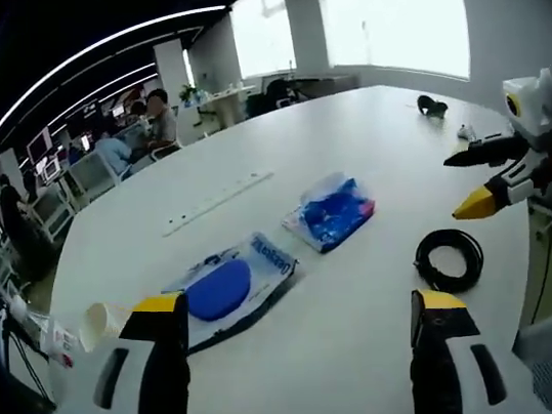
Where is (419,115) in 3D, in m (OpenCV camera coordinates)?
(0.619, -0.402, 0.733)

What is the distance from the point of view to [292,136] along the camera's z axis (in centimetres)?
70.8

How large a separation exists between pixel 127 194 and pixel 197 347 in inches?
26.34

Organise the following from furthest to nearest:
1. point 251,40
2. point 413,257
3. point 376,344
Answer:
1. point 251,40
2. point 413,257
3. point 376,344

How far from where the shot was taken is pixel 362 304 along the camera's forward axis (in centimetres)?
22.4

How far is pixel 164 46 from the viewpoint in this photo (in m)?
3.709

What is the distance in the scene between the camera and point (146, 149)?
186.2 cm

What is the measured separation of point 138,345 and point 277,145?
63.8 centimetres

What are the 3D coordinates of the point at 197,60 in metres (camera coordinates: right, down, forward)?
(-2.315, -4.075, 4.816)

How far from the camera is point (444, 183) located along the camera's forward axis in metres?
0.356

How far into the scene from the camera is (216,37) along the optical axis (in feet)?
12.187

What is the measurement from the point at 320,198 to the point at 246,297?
0.184 metres

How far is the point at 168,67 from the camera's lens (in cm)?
405.6

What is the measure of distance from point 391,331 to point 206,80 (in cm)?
624.8

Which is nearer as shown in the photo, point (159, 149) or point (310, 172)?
point (310, 172)

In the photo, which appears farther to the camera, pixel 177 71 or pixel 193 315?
pixel 177 71

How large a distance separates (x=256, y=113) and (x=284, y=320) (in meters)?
2.634

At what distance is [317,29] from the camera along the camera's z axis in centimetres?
201.7

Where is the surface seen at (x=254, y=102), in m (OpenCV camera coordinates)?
(-0.281, -1.272, 2.444)

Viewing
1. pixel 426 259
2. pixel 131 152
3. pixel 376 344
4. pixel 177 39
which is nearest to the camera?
pixel 376 344

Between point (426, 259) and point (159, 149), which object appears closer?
point (426, 259)

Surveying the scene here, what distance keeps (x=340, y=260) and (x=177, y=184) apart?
20.25 inches

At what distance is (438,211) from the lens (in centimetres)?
30.3
